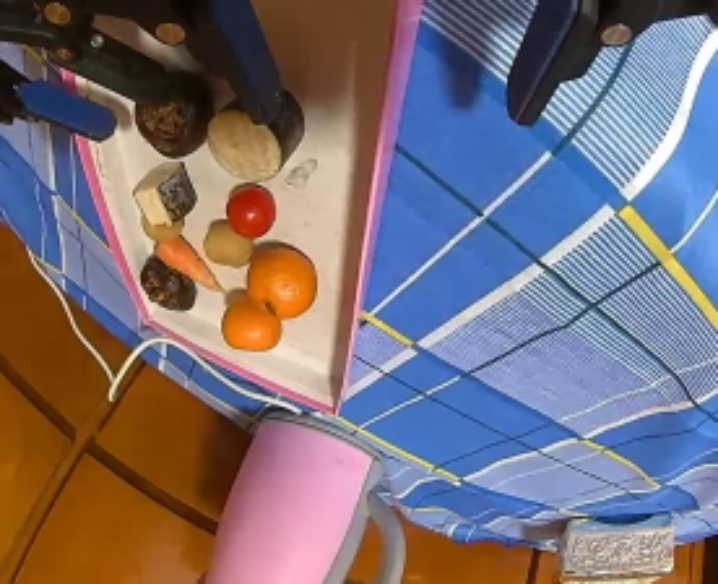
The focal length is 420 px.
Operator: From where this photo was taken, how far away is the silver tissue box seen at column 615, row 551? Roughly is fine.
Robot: Its depth is about 41cm.
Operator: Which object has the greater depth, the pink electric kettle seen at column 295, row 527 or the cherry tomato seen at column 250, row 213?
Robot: The pink electric kettle is the farther one.
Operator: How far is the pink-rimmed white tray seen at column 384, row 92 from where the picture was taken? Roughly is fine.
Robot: It's roughly 12cm from the lens.
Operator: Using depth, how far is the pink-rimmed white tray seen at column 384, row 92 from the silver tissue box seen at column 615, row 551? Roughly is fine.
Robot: My estimate is 62cm.
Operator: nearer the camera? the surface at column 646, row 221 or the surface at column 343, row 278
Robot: The surface at column 646, row 221.
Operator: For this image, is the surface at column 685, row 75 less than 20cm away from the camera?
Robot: Yes.
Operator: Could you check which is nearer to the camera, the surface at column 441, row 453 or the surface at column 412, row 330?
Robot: It's the surface at column 412, row 330.
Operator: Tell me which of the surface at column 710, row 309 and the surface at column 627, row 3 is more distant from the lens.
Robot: The surface at column 710, row 309.
